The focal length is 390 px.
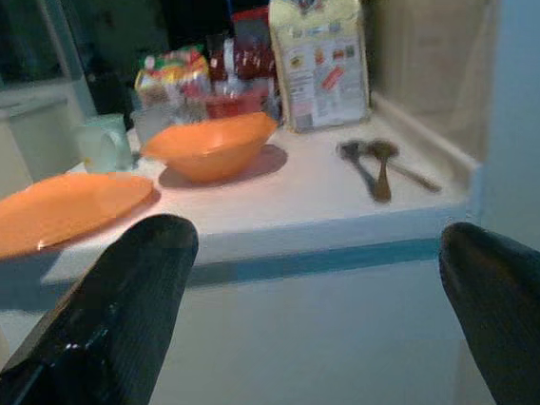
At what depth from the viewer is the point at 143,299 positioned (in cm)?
7.2

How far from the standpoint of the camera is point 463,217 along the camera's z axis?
0.37 metres

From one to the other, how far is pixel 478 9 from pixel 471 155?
0.426ft

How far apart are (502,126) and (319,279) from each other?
0.765ft

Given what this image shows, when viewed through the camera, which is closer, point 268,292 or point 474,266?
point 474,266

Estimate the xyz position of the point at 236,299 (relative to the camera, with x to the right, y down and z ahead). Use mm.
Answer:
(-38, 110, 443)

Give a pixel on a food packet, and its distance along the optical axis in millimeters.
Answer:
(320,65), 645 millimeters

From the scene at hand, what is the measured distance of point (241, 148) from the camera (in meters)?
0.47

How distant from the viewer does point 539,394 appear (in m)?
0.06

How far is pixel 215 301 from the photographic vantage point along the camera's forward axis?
445 millimetres

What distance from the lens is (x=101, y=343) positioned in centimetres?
6.0

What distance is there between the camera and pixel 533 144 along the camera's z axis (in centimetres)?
33.5

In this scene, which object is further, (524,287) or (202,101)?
(202,101)

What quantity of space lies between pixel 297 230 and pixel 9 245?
0.31 metres

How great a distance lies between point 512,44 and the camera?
0.979ft

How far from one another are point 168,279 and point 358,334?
0.42 m

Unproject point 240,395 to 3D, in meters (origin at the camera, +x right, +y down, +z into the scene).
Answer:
(-0.039, 0.254, 0.514)

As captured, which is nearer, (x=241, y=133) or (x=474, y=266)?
(x=474, y=266)
